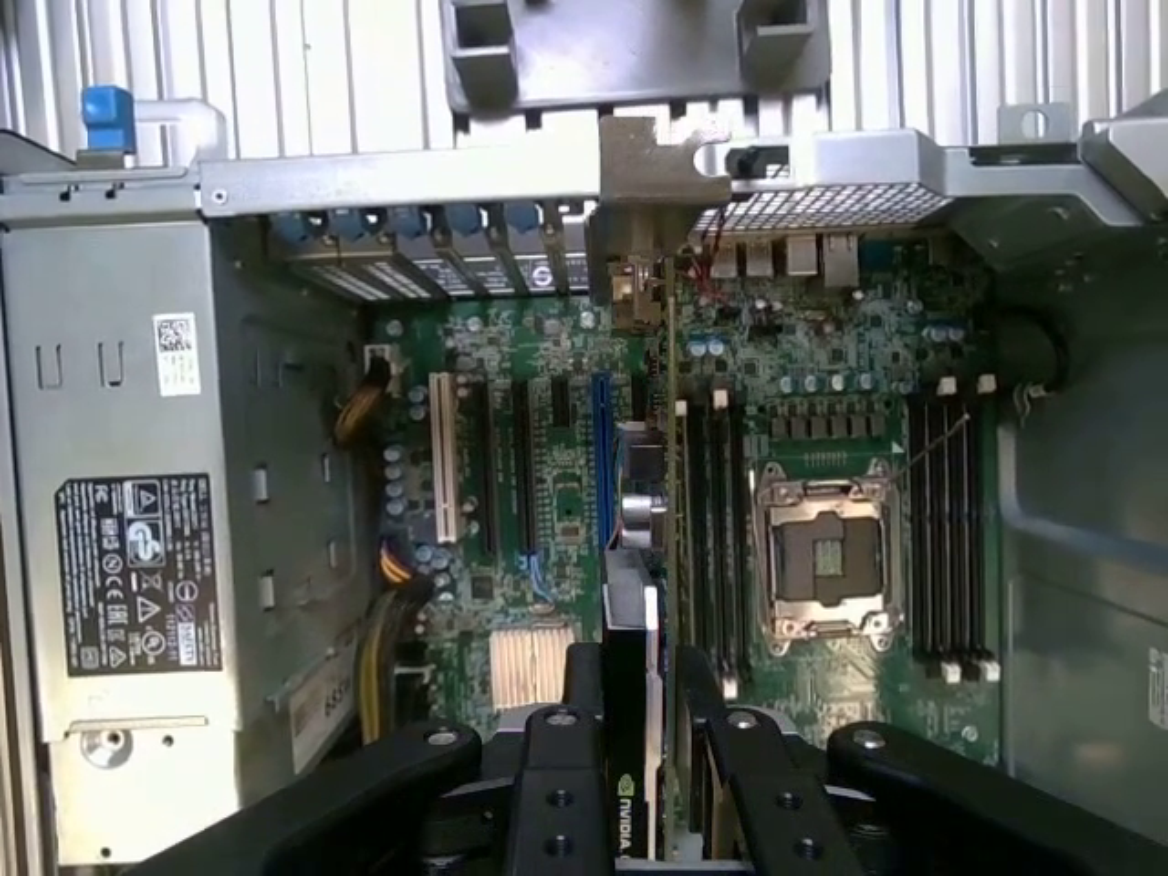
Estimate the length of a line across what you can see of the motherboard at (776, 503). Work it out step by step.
Physical size: about 31.9 cm
Endpoints: (380, 512), (993, 499)
Size in pixels = sqrt((993 - 380)^2 + (512 - 499)^2) = 613 px
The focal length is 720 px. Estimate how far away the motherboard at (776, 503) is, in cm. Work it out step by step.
Depth = focal length * physical size / size in pixels = 720 * 31.9 / 613 = 37.5 cm
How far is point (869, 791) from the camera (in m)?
0.104
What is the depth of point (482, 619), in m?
0.378
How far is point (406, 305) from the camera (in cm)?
36.8
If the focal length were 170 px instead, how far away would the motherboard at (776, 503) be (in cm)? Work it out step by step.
Depth = focal length * physical size / size in pixels = 170 * 31.9 / 613 = 8.8 cm
